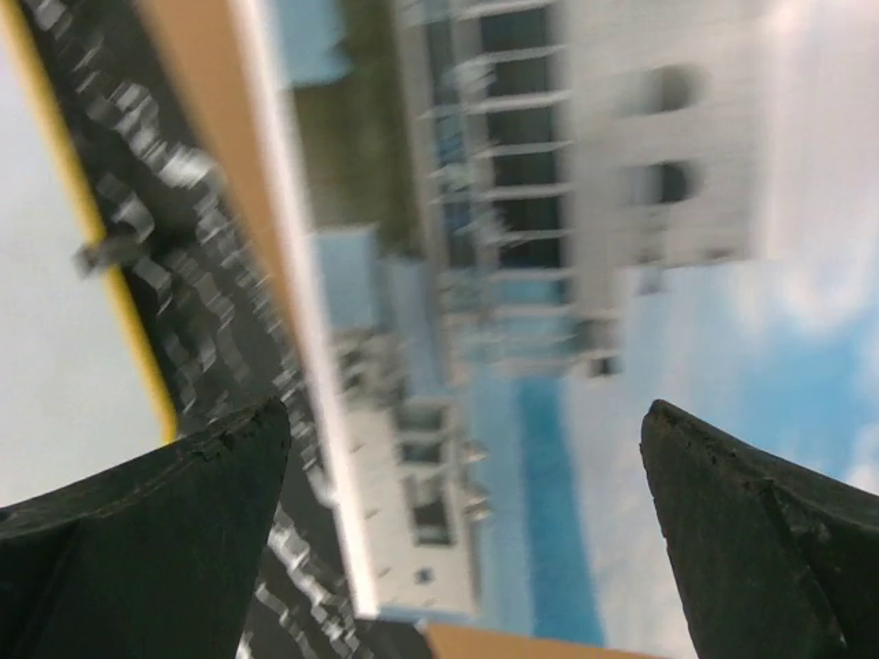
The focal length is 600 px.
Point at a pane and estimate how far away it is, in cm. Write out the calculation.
Location: (514, 30)
Edges: (481, 34), (548, 26)
Size in the image = sqrt((548 - 481)^2 + (34 - 26)^2) = 67 px
Real size ≈ 2.6 cm
Depth = focal length * real size / size in the image = 600 * 2.6 / 67 = 23.3 cm
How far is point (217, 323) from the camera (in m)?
0.322
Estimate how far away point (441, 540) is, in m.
0.325
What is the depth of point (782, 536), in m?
0.082
